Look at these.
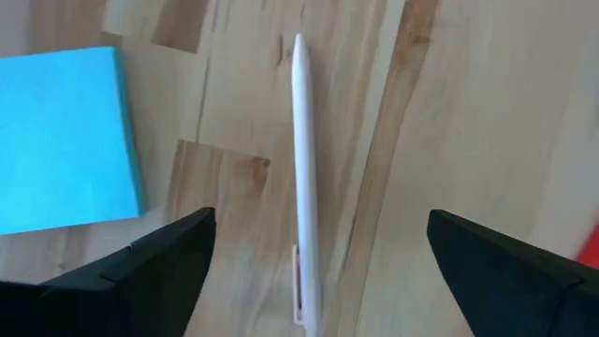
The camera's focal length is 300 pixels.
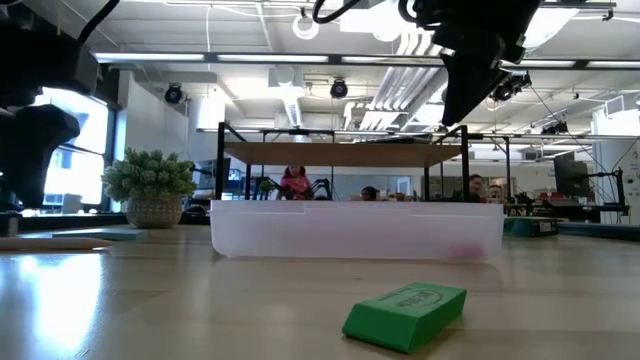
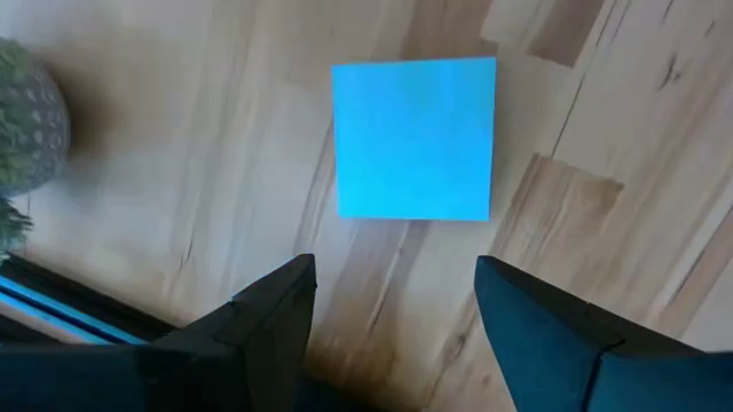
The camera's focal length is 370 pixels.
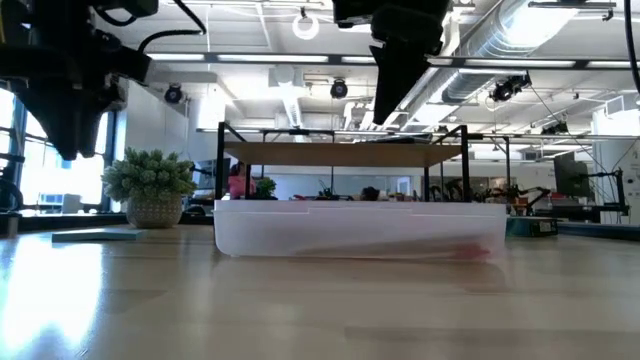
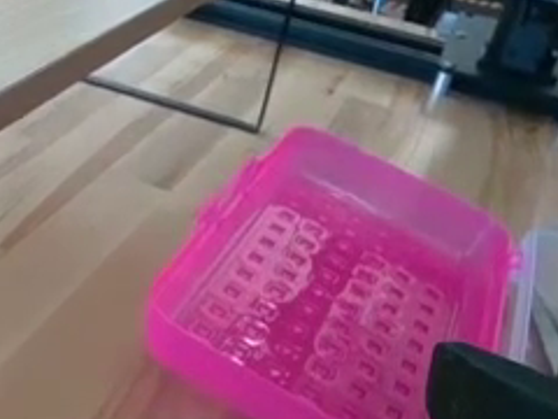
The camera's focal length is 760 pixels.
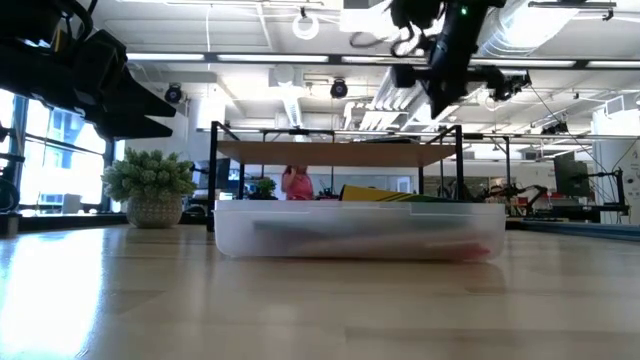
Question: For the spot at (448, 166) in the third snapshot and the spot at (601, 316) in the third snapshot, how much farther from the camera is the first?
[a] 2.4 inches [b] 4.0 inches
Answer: [b]

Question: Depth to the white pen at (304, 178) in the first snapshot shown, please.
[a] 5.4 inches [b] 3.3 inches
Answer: [a]

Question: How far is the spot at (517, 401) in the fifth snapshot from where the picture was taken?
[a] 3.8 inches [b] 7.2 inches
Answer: [a]

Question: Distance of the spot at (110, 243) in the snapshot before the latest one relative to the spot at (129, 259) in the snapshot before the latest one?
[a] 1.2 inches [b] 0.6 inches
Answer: [b]

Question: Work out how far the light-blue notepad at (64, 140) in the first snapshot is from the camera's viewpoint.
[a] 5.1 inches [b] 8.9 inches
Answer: [a]

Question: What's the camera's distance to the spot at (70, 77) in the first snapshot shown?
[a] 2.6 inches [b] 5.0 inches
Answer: [b]

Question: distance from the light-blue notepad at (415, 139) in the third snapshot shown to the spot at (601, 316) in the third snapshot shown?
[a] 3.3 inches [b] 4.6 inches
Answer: [b]

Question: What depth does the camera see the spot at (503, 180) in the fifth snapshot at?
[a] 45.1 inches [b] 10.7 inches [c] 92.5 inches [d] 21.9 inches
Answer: [d]

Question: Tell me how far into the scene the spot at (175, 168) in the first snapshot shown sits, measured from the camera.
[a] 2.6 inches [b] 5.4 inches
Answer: [b]

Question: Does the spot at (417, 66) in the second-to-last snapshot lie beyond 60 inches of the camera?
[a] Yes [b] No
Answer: [b]

